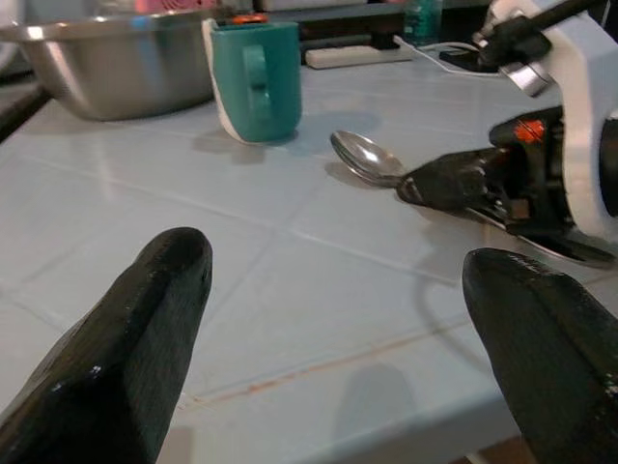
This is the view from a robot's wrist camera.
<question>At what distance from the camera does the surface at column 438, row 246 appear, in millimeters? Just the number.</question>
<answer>211</answer>
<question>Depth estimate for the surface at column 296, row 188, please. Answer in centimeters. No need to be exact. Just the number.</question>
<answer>28</answer>
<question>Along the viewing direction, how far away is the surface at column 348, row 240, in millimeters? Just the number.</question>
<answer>220</answer>
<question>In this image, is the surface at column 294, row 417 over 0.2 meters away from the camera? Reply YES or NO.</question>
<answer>NO.</answer>
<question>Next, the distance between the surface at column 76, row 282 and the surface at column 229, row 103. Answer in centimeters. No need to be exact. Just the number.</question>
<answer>19</answer>
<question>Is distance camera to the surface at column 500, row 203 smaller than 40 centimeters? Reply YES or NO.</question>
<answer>YES.</answer>
